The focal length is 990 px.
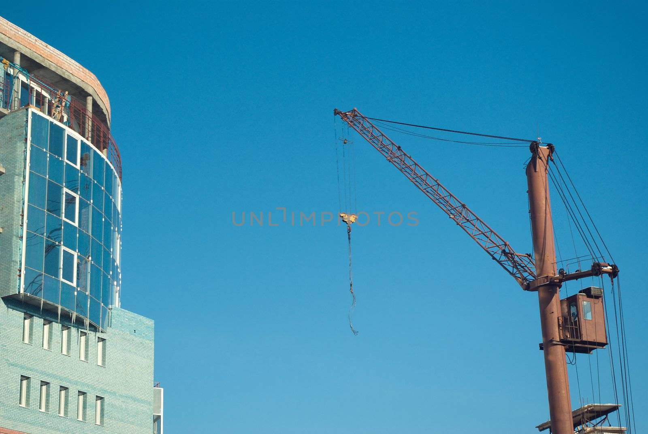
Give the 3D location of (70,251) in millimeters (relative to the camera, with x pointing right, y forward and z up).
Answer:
(-17852, 69625, -2394)

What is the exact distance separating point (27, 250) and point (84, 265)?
591 cm

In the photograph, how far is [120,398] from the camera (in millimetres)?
71938

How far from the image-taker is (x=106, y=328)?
72.7 metres

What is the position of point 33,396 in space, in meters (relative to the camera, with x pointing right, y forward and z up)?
(-18.72, 63.84, -11.60)

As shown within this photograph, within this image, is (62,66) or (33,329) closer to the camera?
(33,329)

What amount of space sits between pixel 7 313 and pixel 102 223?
42.3 feet

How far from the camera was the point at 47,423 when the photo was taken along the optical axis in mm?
64438

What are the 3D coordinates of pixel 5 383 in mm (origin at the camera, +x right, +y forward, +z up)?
(-19912, 61781, -10417)

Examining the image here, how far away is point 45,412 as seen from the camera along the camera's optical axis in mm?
64625

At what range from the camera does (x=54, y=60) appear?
253 feet

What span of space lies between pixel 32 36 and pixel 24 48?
1.48 metres

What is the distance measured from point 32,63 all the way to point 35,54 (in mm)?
861

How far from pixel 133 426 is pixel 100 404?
3.69 metres

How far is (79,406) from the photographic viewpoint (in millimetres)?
68125

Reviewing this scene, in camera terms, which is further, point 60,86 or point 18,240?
point 60,86

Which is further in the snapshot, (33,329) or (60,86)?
(60,86)

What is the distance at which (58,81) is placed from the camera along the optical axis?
78.6m

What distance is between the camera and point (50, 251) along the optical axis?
67625mm

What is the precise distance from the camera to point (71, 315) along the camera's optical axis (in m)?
68.7

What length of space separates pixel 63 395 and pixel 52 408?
1.65 m
